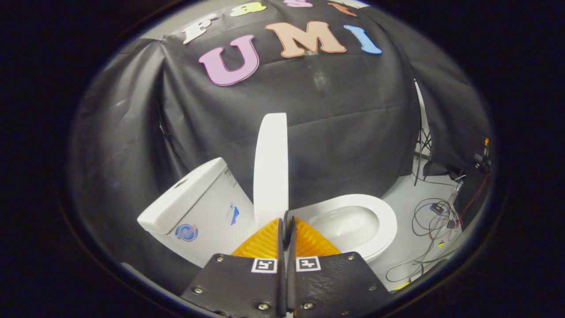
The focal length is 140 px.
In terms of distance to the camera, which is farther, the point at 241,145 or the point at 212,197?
the point at 241,145

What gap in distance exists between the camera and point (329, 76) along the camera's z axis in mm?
564

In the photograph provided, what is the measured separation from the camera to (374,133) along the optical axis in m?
0.671

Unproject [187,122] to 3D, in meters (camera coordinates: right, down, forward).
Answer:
(-0.505, -0.249, 0.583)

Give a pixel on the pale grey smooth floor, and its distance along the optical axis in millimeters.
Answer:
[404, 194], 811 millimeters

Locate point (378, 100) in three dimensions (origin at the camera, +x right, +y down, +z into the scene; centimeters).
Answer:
(49.8, -39.6, 59.3)

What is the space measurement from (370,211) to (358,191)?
1.499 feet

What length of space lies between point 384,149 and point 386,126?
154 mm

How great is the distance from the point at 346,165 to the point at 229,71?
0.852m

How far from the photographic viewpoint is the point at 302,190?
2.725 ft

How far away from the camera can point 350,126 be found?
67.0cm

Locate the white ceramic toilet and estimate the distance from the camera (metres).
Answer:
(353, 221), 0.436 metres

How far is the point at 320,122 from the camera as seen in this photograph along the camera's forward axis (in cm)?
66.9

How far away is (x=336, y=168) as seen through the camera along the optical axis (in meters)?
0.768

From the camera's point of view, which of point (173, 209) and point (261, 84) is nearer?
point (173, 209)

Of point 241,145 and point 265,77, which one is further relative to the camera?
point 241,145

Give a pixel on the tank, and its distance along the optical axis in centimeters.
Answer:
[194, 207], 24.3 centimeters

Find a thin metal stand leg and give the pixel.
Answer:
[420, 145]

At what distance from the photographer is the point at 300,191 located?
2.731 feet

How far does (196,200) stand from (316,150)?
61.1 cm

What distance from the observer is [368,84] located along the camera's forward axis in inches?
22.04
